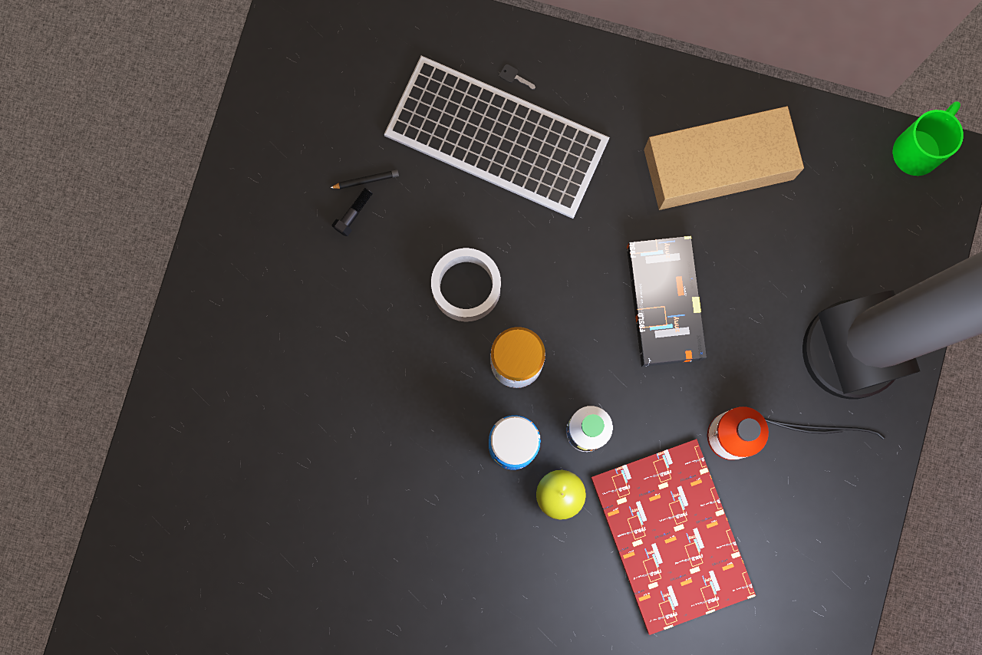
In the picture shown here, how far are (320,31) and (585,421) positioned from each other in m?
0.709

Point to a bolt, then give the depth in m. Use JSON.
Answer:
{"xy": [351, 213], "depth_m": 2.055}

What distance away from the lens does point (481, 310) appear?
200.9 centimetres

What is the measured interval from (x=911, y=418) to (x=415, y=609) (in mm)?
755

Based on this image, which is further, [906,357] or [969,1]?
[969,1]

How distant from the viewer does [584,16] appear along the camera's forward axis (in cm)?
306.2

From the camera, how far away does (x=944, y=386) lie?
9.709 feet

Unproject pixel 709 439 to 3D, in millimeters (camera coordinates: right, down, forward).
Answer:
(308, 159, 2017)

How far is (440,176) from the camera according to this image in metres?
2.083

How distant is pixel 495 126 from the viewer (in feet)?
6.811

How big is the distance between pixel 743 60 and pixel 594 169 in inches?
43.52

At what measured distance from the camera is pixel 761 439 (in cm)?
192.0

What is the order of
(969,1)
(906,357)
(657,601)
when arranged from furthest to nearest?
(969,1) > (657,601) > (906,357)

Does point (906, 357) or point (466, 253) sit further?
point (466, 253)

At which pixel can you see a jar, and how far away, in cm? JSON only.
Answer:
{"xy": [514, 442], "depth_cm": 189.3}

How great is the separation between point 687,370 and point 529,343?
25.6 cm

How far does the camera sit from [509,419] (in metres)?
1.897

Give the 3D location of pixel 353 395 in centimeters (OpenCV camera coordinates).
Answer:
(-19.6, 9.7, 204.1)

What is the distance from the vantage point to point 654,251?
2.032m
